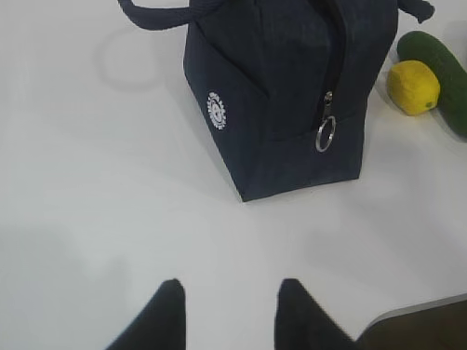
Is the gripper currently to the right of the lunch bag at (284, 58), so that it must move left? No
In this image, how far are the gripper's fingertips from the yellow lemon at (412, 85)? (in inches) Roughly 16.8 in
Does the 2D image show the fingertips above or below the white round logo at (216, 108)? Below
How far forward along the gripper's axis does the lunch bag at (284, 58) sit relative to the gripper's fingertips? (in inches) Roughly 9.0 in
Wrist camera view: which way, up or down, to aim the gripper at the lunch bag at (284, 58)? Up
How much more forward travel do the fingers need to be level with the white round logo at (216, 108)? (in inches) Roughly 12.1 in
